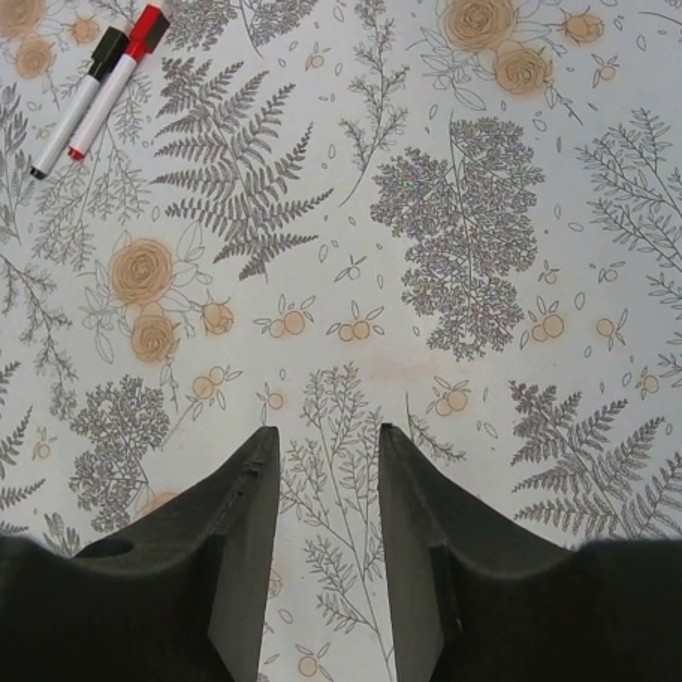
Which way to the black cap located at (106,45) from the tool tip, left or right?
Left
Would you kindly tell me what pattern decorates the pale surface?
It has a botanical print of fern-like leaves, sprigs, orange flowers and small round fruits.
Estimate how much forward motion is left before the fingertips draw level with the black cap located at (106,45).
Around 0.297 m
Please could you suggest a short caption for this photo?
Gripper above two markers on a botanical print
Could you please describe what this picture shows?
Two markers, one with a red cap and one with a black cap, lie side by side on a pale surface printed with plants, while the dark jaws of a gripper reach in from the bottom.
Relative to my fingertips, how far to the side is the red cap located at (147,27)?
0.113 m left
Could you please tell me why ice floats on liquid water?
Ice floats because water expands as it freezes, making it less dense than liquid water.
